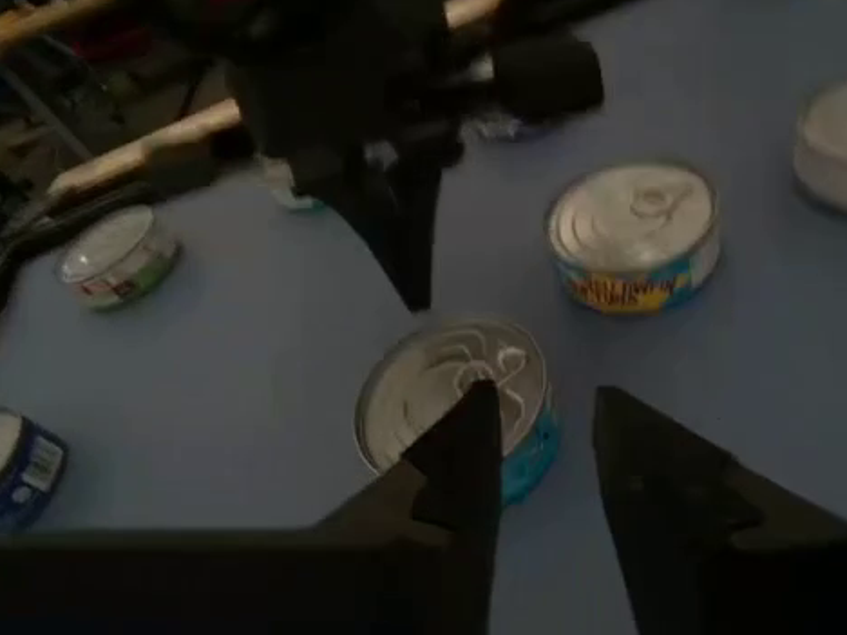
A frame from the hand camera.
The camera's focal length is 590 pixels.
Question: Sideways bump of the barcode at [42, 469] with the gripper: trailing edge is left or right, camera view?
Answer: Right.

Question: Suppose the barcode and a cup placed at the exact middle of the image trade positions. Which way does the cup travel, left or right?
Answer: Left.

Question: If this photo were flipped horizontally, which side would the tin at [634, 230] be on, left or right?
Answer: Left.

